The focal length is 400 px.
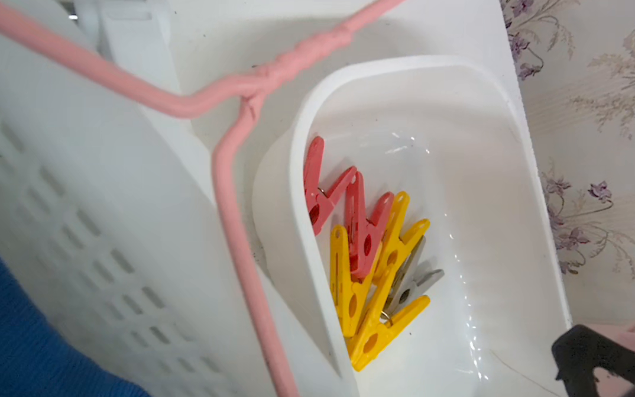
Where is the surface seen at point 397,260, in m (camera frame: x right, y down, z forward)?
(0.048, 0.035, 0.237)

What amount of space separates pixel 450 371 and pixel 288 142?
0.199 metres

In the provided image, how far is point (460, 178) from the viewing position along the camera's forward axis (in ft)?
0.852

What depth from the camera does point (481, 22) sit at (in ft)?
1.128

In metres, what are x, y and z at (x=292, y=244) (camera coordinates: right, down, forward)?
(-0.009, 0.017, 0.150)

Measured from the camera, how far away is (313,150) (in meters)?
0.218

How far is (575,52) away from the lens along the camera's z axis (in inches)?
15.49

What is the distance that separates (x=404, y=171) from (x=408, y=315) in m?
0.086

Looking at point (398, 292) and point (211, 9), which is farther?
point (398, 292)

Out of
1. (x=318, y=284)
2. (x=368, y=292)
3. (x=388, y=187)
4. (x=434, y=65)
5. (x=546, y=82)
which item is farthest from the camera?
(x=546, y=82)

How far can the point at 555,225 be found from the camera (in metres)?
0.438

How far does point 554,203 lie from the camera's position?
435mm

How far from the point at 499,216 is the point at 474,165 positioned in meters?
0.034

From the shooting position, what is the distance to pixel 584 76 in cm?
39.2

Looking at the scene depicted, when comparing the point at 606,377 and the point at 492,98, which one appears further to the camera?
the point at 492,98

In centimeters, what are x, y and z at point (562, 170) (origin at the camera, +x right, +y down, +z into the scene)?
(26.2, -2.7, 42.2)

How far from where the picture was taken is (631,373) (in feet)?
0.452

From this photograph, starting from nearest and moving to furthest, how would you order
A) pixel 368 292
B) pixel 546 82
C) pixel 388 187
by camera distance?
pixel 368 292, pixel 388 187, pixel 546 82

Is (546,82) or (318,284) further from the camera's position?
(546,82)

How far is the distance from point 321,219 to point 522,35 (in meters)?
0.350

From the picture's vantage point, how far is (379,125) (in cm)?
24.2

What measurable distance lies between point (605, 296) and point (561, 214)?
0.302 feet

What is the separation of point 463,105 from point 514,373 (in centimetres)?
17.0
